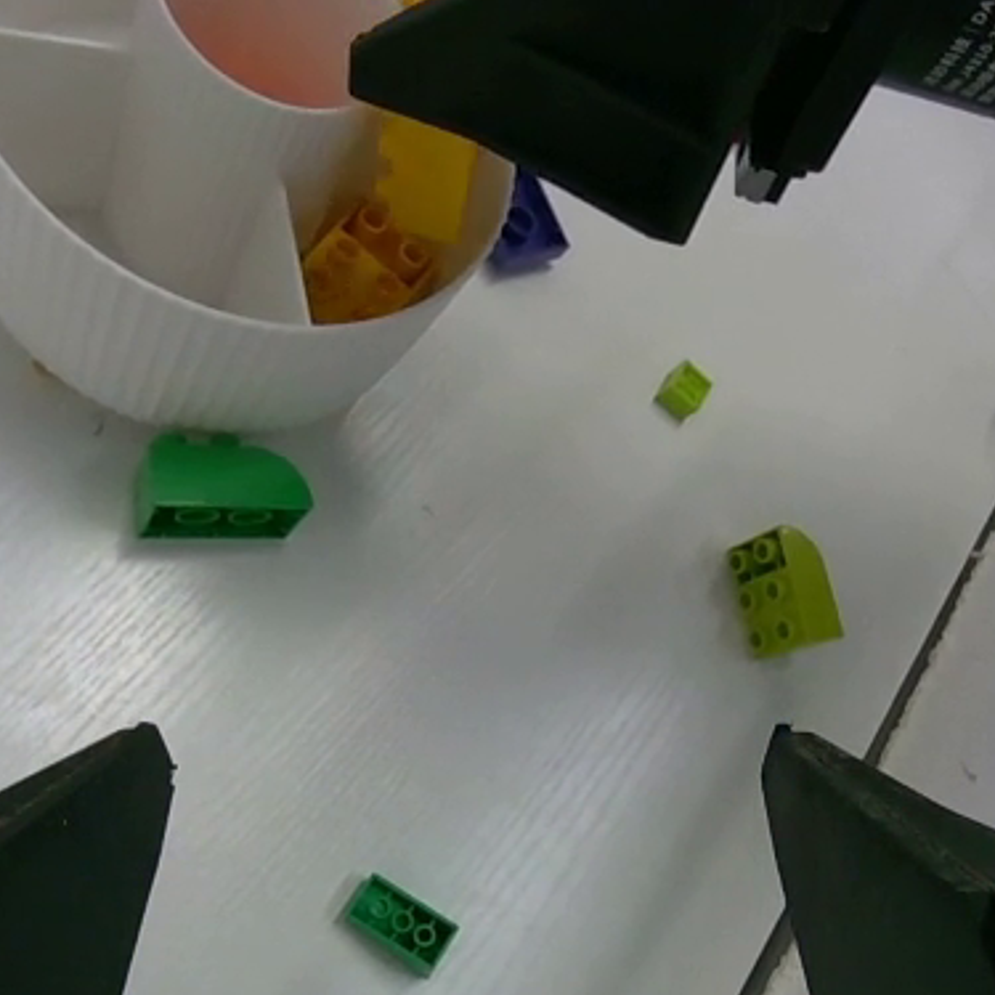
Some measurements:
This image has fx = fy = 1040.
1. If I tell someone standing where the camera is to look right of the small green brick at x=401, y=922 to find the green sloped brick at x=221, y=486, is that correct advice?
No
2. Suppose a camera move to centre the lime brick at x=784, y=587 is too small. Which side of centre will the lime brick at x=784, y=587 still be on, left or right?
Right
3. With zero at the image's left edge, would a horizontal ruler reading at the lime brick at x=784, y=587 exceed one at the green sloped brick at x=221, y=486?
Yes
